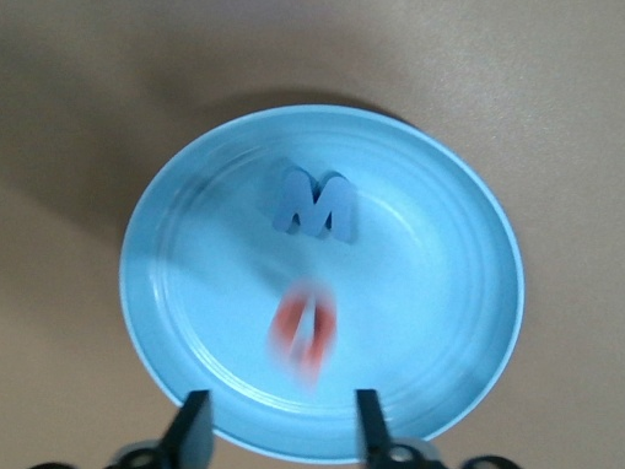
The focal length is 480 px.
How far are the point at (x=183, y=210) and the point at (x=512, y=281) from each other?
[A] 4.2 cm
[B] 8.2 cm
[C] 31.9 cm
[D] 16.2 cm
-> [D]
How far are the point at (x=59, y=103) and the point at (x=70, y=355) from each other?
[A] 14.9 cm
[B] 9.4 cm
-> [A]
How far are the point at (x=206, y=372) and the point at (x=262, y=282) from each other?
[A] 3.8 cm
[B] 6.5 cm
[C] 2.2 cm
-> [B]
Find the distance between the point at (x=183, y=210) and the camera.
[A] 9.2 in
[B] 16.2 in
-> [A]
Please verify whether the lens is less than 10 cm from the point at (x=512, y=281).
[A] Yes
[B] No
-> [B]
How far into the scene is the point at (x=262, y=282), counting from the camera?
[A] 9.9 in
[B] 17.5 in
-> [A]
